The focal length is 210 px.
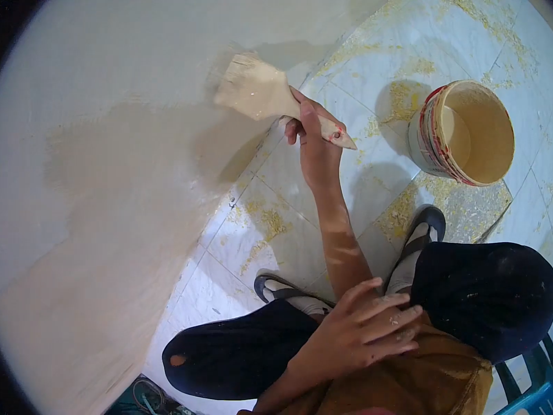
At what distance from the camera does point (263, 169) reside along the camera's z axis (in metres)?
0.532

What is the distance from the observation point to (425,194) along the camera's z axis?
0.414m

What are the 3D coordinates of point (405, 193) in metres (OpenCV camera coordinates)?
(0.297, -0.034, 0.427)

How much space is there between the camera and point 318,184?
294 millimetres

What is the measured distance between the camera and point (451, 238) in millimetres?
416

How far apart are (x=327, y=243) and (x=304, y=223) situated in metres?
0.195

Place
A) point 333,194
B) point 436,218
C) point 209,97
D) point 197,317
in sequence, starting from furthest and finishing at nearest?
1. point 197,317
2. point 436,218
3. point 333,194
4. point 209,97

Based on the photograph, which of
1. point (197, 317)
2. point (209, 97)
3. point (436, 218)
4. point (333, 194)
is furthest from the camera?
point (197, 317)

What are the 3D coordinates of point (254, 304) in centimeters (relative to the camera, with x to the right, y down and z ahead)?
(-7.6, 31.5, 64.5)

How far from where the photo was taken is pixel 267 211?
1.804 ft

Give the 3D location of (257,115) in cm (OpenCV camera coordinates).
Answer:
(-2.7, -11.7, 25.6)

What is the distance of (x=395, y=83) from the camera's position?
0.377 metres

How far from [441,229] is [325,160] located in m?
0.388

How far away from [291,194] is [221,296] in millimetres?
442

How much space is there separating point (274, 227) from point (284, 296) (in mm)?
187

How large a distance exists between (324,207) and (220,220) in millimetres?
373

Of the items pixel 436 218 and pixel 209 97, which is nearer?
pixel 209 97

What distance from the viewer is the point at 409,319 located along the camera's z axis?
6.70 inches

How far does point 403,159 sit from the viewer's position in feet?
1.350

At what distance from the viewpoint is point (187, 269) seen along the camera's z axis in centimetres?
70.6

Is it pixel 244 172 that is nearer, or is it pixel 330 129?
pixel 330 129

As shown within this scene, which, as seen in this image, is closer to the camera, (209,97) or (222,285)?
(209,97)

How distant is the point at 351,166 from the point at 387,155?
90 millimetres
